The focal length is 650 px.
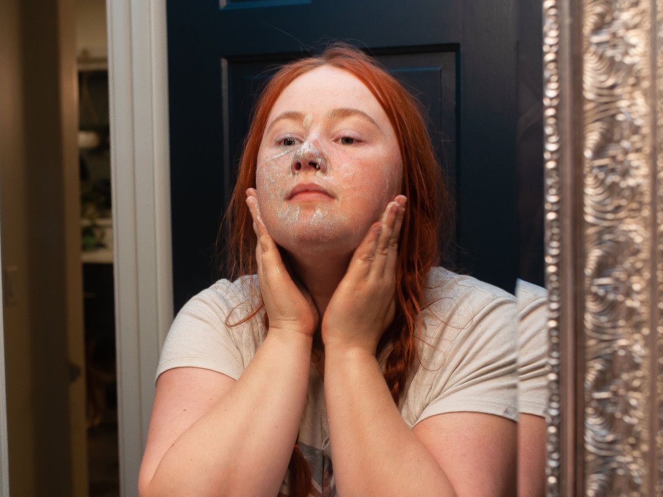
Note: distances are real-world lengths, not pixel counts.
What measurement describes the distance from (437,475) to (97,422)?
8.35 feet

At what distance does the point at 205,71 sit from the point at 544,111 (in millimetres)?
814

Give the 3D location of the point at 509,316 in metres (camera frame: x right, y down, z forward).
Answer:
(0.20, 0.08, 0.73)

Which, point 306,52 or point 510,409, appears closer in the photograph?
point 510,409

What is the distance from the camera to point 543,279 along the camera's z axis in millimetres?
517

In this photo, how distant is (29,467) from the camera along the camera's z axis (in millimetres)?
1454

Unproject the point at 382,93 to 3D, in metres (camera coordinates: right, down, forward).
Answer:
(0.06, -0.18, 0.75)

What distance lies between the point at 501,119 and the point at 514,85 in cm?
6

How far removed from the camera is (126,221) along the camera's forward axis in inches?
47.3

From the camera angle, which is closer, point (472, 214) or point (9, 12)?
point (472, 214)

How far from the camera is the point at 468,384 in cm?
70

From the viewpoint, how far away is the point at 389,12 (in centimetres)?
111

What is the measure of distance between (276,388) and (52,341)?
109 centimetres

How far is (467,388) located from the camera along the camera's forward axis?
694 mm

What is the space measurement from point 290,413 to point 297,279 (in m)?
0.17

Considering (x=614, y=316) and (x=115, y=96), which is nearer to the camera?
(x=614, y=316)

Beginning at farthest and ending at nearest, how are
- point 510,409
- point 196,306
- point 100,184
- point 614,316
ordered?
point 100,184, point 196,306, point 510,409, point 614,316

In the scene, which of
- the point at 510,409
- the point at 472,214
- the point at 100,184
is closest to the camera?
the point at 510,409

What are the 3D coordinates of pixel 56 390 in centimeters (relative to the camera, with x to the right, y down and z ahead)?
(-68, 35, 162)

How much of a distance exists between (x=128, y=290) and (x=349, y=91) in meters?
0.67

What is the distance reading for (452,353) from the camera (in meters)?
0.74

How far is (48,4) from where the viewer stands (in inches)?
65.1

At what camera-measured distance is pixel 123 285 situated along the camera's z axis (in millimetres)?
1211
